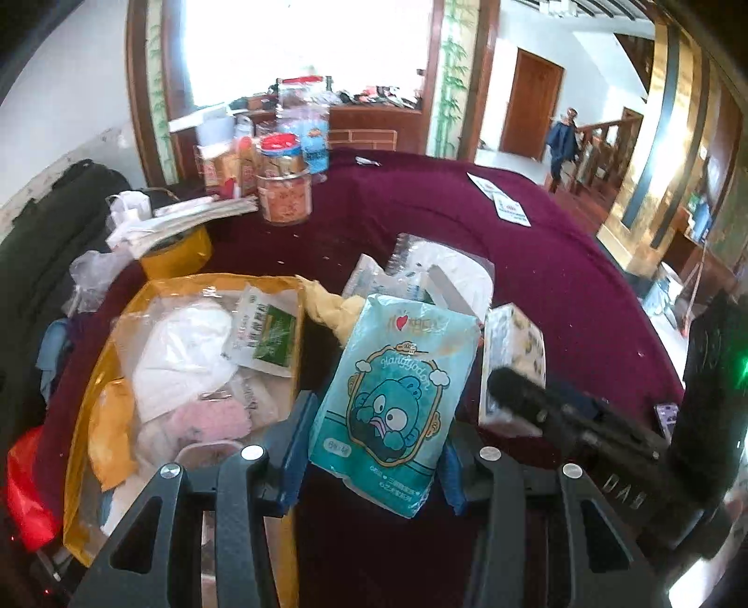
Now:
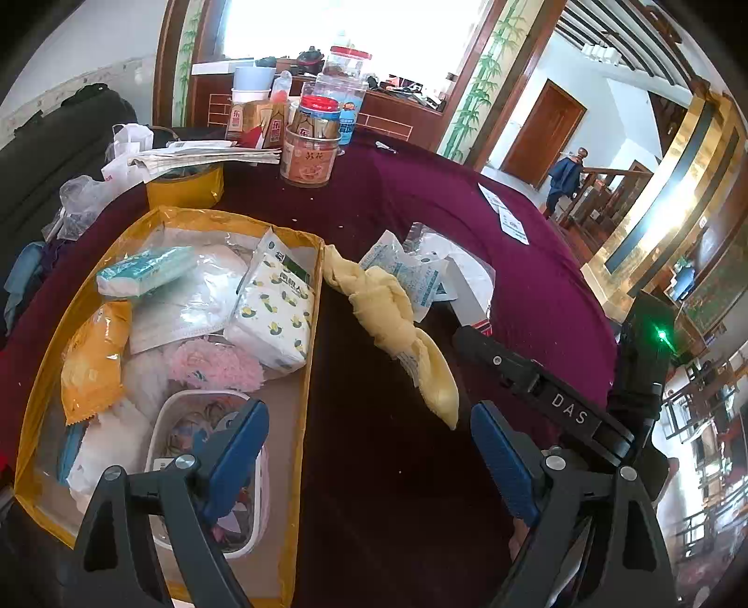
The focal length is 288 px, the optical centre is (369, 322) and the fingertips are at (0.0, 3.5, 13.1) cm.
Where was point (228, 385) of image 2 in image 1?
[222, 435]
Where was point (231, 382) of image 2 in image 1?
[224, 432]
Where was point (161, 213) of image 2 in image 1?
[153, 286]
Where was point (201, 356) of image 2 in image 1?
[197, 413]
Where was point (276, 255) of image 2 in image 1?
[258, 307]
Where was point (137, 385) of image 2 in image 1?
[151, 447]
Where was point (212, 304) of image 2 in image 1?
[203, 366]
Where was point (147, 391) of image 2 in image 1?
[159, 450]
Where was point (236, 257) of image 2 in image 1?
[224, 315]
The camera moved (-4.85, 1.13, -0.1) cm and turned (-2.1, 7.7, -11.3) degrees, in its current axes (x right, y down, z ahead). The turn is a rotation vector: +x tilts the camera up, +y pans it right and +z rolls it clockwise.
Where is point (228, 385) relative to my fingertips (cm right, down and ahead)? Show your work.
In image 1: (222, 435)
Lens distortion: too large to triangulate
Depth ≈ 14.4 cm
Right of the camera ≈ -7.8 cm
Down from the camera ≈ 3.5 cm
From the fingertips = (right, down, depth) - fingertips = (-7.8, 3.5, 14.4) - (0.0, 3.5, 13.1) = (-7.8, 0.0, 1.3) cm
Between the fingers? no
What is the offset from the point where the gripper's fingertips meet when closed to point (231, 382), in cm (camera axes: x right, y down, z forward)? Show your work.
In image 1: (224, 432)
Lens distortion: too large to triangulate
Depth ≈ 14.5 cm
Right of the camera ≈ -7.7 cm
Down from the camera ≈ 3.4 cm
From the fingertips = (right, down, depth) - fingertips = (-7.7, 3.4, 14.5) - (0.0, 3.5, 13.1) = (-7.7, -0.1, 1.4) cm
Between the fingers? no
